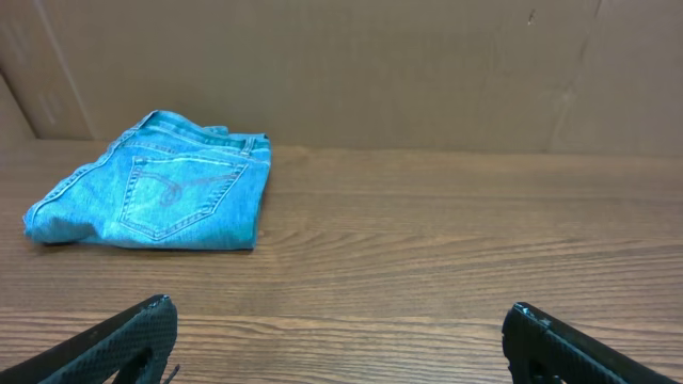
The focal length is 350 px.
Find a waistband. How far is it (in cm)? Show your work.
Position in the image: (172, 122)
Endpoints: (144, 117), (268, 147)
Size in the image = sqrt((268 - 144)^2 + (147 - 117)^2) = 128 px
Actual size ≈ 19.4 cm
Depth = focal length * actual size / size in the image = 350 * 19.4 / 128 = 53.0 cm
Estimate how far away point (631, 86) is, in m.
0.568
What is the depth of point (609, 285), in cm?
34.1
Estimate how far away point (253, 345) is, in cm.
27.5
